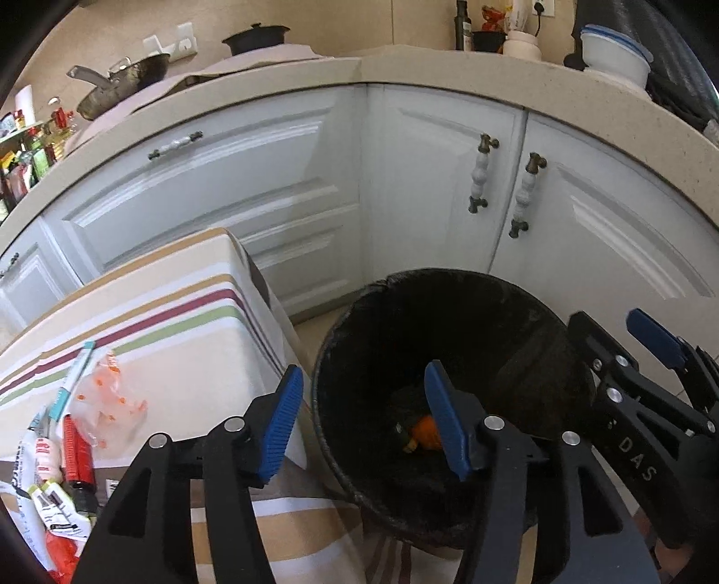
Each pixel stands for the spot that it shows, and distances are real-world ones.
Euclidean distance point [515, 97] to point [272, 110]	44.6 centimeters
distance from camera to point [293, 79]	39.4 centimeters
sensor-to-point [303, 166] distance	55.6 centimeters
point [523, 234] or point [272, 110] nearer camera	point [523, 234]
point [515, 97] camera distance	20.8 centimeters
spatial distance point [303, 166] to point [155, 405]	56.5 centimeters
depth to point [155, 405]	12.8 centimeters
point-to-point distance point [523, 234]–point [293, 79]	49.6 centimeters
